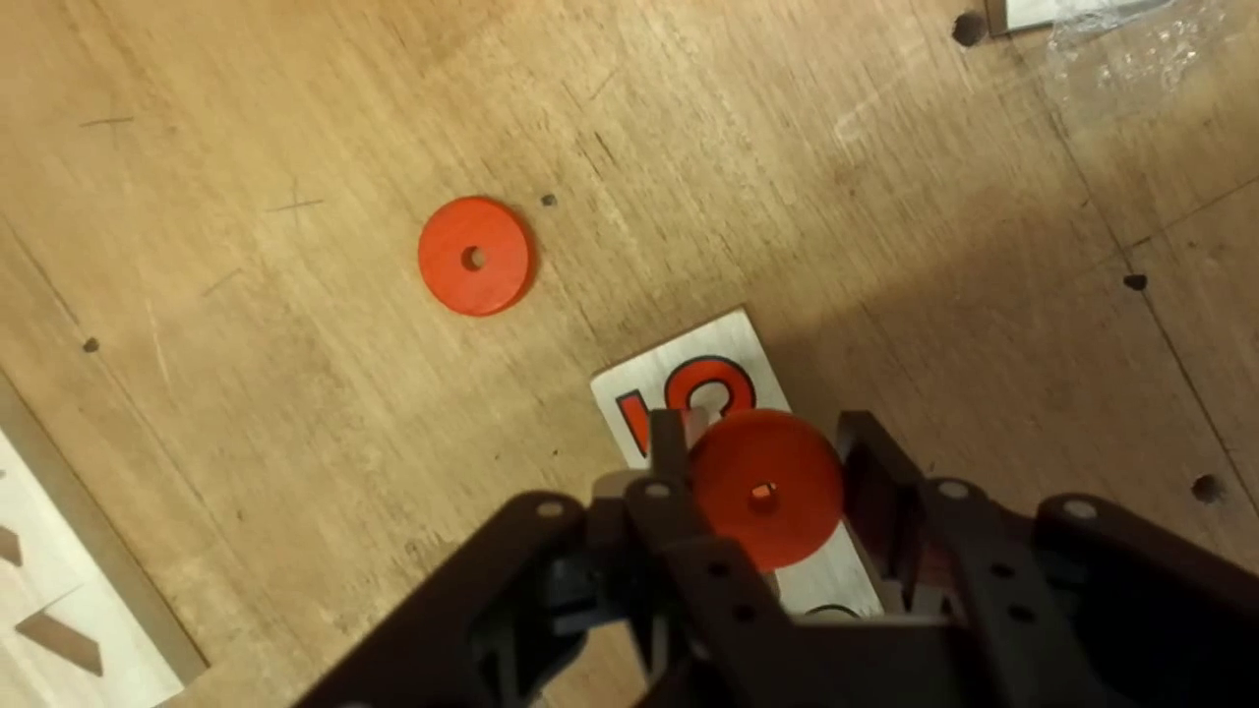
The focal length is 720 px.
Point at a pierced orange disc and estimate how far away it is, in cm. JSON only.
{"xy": [474, 237], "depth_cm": 22.3}
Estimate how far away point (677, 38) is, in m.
0.216
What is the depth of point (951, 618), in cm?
9.5
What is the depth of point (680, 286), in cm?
22.9
